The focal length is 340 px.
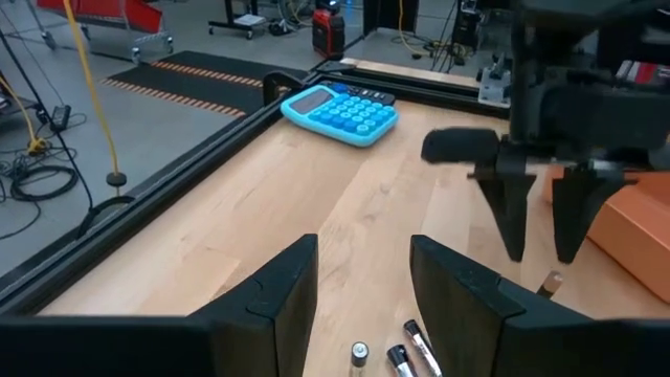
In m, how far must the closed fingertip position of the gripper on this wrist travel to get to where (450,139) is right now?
0.159

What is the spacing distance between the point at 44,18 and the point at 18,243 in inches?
133.34

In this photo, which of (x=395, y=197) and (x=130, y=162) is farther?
(x=130, y=162)

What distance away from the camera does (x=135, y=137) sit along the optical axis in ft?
6.892

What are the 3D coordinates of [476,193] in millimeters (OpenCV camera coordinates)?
(162, 1, 395)

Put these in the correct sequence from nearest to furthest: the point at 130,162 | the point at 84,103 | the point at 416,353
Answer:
the point at 416,353 → the point at 130,162 → the point at 84,103

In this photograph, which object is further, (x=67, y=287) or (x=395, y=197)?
(x=395, y=197)

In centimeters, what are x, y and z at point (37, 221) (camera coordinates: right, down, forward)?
(-136.0, 13.3, 151.8)

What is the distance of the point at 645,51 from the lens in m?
0.796

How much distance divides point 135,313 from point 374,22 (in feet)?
13.474

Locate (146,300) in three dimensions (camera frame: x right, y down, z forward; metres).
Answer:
(-0.154, 0.087, 0.271)

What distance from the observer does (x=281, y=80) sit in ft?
1.908

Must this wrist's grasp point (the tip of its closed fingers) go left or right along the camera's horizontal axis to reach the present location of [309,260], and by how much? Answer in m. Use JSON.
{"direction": "left", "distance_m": 0.017}

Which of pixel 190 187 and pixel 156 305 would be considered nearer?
pixel 156 305

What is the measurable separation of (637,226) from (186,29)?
4827 mm

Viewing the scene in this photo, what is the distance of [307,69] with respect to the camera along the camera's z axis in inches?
124.27

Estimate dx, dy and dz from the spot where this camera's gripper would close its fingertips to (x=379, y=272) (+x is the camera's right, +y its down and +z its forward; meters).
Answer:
(0.027, 0.052, 0.190)

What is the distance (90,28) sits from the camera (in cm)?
351.3

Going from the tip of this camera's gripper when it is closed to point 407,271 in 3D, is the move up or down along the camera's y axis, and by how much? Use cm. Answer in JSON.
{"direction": "down", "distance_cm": 5.2}

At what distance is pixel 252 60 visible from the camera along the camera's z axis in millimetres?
3315

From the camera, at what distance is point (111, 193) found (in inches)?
65.67

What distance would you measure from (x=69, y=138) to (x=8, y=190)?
0.501 meters

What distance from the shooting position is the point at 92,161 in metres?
1.883

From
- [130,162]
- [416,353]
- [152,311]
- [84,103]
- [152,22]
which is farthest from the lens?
[152,22]

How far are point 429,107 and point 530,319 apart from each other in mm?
560

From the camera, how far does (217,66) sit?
3.146 metres

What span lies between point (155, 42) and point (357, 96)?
365.2 cm
